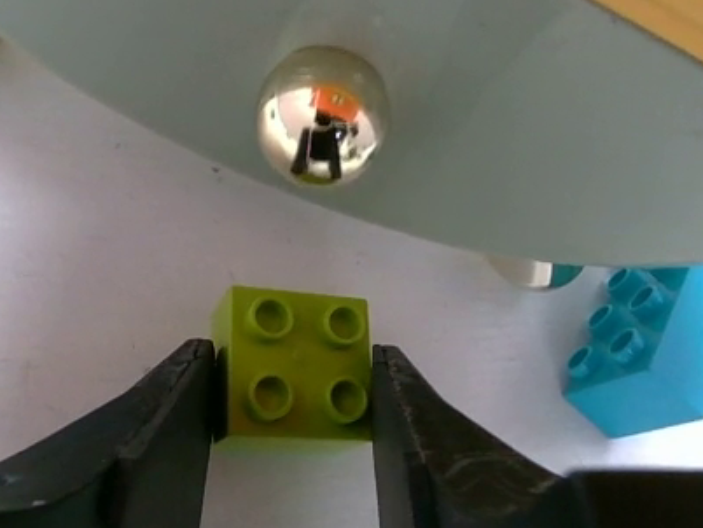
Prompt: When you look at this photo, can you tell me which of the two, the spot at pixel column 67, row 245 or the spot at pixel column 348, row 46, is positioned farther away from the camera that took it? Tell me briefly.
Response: The spot at pixel column 67, row 245, I'd say.

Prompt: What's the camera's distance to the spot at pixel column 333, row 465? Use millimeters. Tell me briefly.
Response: 156 mm or so.

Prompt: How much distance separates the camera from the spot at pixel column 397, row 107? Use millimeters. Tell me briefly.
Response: The camera is 121 mm from the spot at pixel column 397, row 107.

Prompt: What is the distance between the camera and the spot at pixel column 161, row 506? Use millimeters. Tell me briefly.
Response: The spot at pixel column 161, row 506 sits about 93 mm away.

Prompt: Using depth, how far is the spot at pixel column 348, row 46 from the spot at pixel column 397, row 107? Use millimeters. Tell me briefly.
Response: About 15 mm, straight-line.

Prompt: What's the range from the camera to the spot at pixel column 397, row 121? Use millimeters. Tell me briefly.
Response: I'd estimate 124 mm.

